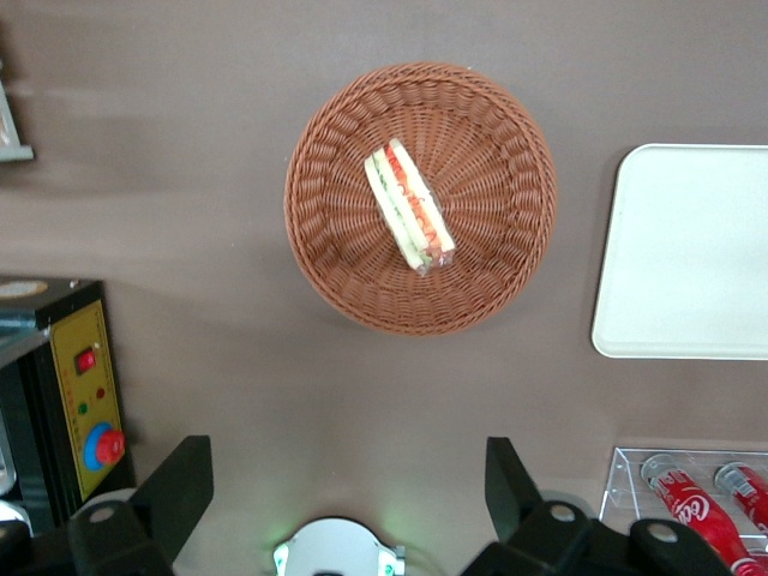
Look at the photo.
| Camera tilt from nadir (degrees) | 17 |
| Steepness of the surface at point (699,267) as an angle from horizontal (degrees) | 0 |
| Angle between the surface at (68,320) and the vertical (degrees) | 2 |
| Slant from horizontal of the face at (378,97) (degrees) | 64 |
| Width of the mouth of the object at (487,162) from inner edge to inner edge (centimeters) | 27.4 |
